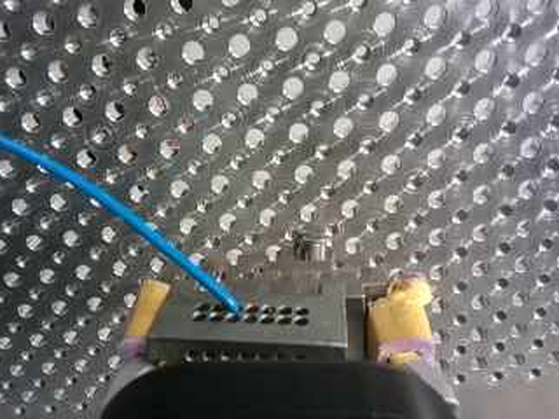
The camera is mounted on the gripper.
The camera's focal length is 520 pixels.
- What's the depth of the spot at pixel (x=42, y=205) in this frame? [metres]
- 0.259 m
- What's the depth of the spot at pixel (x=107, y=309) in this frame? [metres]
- 0.284 m
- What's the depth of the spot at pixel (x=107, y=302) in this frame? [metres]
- 0.282 m
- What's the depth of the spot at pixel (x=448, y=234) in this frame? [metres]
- 0.260 m
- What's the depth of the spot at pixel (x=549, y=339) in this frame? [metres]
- 0.284 m
